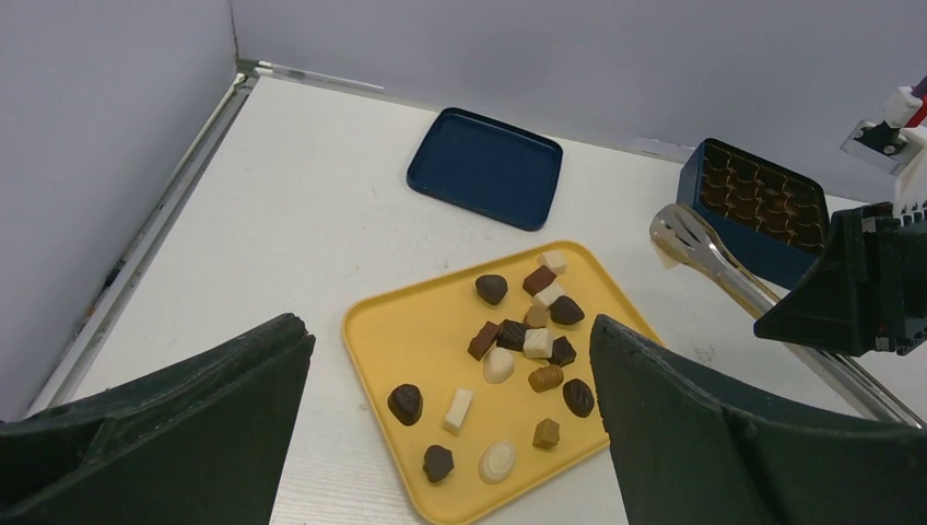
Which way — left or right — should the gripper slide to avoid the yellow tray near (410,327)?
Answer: right
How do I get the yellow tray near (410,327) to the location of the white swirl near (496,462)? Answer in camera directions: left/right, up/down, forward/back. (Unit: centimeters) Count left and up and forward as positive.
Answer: (-8.0, -10.2, -7.7)
